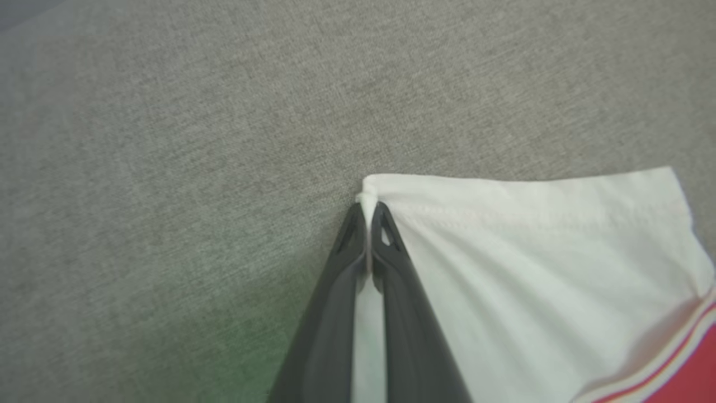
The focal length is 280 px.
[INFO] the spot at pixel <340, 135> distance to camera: 10 centimetres
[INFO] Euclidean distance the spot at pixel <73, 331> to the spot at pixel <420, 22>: 17 centimetres
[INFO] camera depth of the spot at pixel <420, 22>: 11 centimetres
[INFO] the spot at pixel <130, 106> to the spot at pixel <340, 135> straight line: 8 centimetres
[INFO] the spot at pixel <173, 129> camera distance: 9 centimetres
